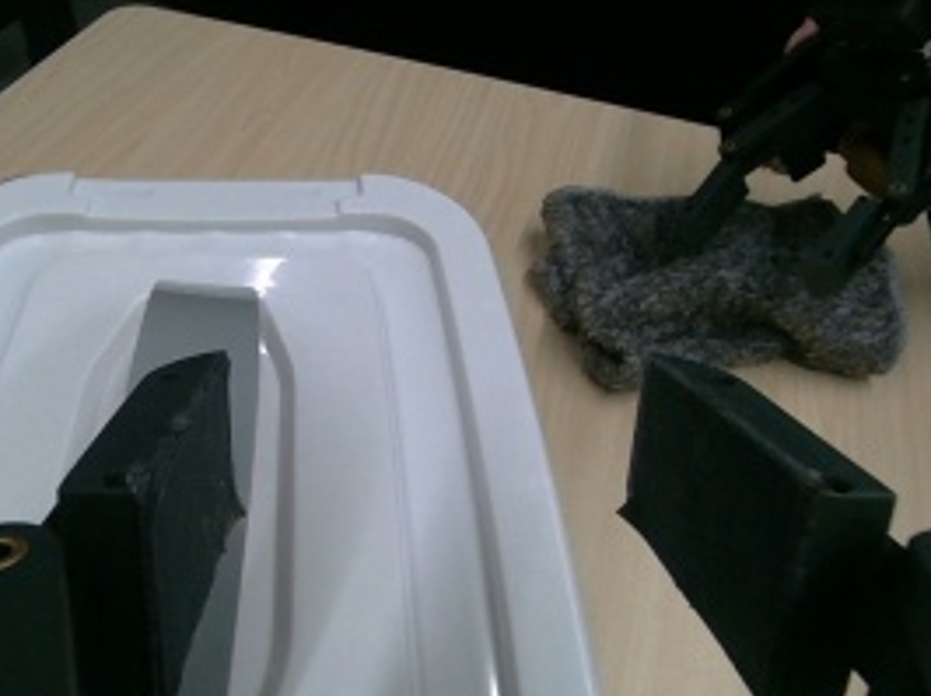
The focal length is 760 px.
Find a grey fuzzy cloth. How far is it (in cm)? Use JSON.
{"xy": [719, 309], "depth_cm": 36.3}
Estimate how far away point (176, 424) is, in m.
0.08
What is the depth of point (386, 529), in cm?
17.1
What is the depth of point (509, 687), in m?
0.15
